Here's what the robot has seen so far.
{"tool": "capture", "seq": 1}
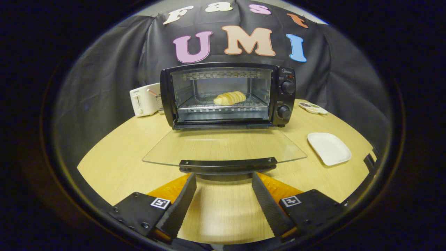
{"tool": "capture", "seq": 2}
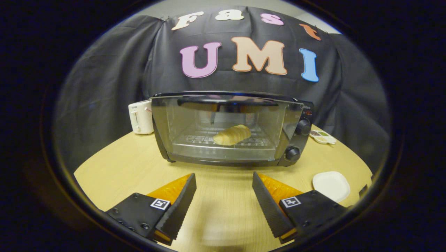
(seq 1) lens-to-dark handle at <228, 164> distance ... 16 centimetres.
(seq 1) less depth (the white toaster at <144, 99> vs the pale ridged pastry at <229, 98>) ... The pale ridged pastry.
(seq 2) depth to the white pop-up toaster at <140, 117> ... 41 centimetres.
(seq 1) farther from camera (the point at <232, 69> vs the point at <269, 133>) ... The point at <269, 133>.
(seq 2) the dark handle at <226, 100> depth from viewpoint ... 17 centimetres.
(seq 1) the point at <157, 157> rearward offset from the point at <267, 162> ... 8 centimetres.
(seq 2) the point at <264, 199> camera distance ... 9 centimetres.
